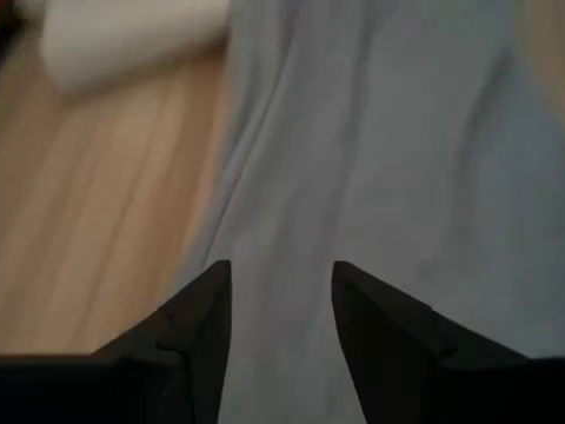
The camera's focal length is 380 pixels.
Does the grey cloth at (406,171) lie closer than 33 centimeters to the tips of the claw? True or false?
true
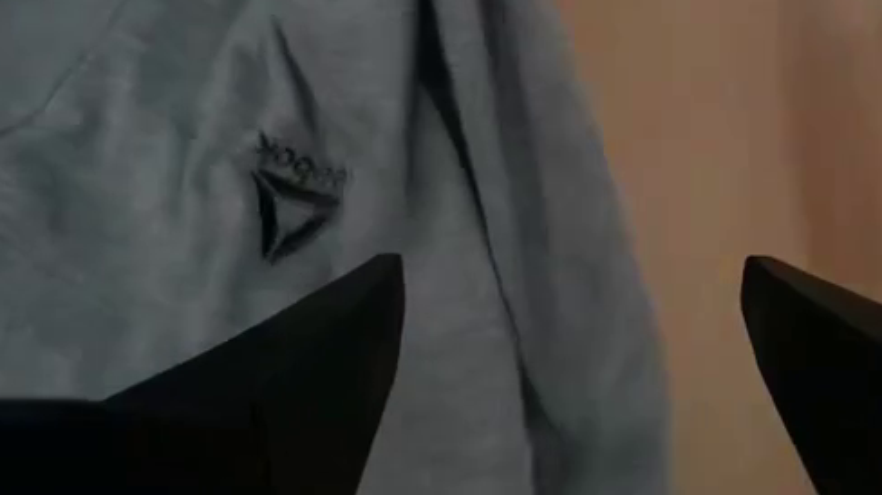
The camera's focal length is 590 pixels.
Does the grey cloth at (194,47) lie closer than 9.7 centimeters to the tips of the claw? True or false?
false
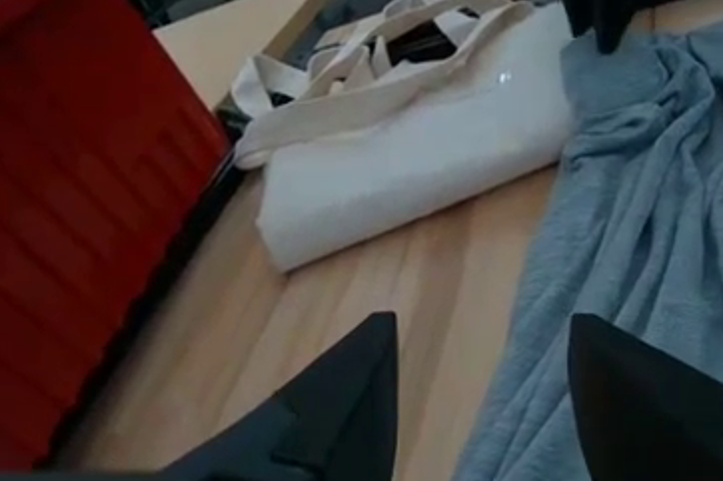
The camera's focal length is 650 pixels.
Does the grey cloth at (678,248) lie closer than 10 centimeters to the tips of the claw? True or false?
false
